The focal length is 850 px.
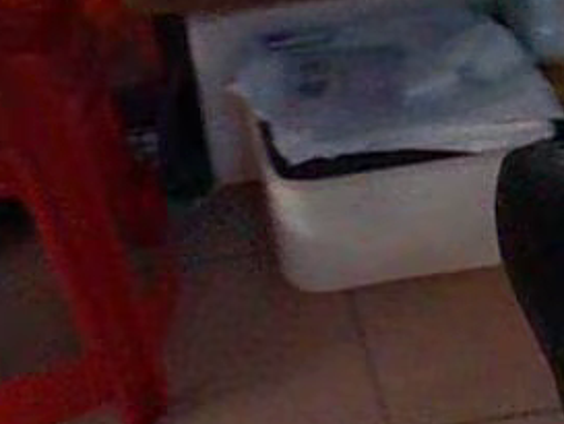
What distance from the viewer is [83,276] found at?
80.3 centimetres

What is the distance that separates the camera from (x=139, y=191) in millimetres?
1063

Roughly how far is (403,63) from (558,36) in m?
0.202

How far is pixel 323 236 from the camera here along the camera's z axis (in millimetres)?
1004

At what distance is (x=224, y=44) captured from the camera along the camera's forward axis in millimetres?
1037

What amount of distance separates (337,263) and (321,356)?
112 mm

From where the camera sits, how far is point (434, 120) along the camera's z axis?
0.916 meters

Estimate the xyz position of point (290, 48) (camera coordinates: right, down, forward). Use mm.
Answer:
(10, -199, 1012)

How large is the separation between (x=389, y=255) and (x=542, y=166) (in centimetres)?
95.9

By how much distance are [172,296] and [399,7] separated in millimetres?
453

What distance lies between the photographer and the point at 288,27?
1028 mm

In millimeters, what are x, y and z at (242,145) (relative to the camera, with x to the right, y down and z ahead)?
(-56, -94, 1177)

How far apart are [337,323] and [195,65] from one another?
0.370 m

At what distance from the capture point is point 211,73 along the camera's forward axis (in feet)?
3.507

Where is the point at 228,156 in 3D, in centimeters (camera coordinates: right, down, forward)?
(-7.7, -8.0, 119.1)

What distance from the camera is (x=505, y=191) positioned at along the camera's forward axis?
106 millimetres

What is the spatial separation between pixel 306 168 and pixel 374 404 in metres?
0.281

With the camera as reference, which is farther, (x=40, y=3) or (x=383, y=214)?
(x=383, y=214)

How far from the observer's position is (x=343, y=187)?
939 millimetres

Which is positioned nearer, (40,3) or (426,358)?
(40,3)

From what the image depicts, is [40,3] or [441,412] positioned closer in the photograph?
[40,3]
